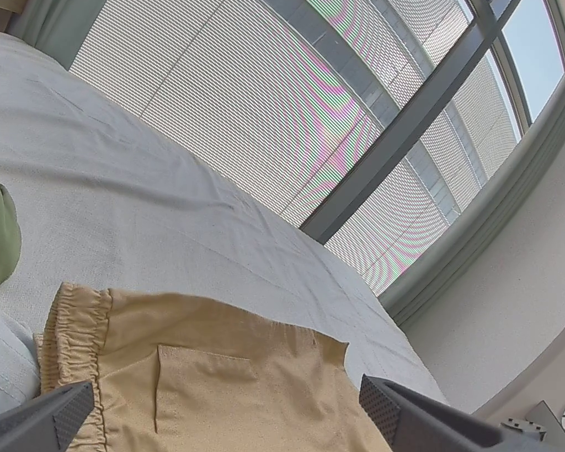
Q: Work out whether the spot at (54, 378) or the spot at (282, 153) is the more distant one.
A. the spot at (282, 153)
B. the spot at (54, 378)
A: A
Q: Work out whether the spot at (31, 175) or the spot at (313, 185) is the more distant one.
A. the spot at (313, 185)
B. the spot at (31, 175)
A: A
Q: Work out whether the spot at (55, 167) or the spot at (379, 192) is the more distant one.
A. the spot at (55, 167)
B. the spot at (379, 192)
A: B
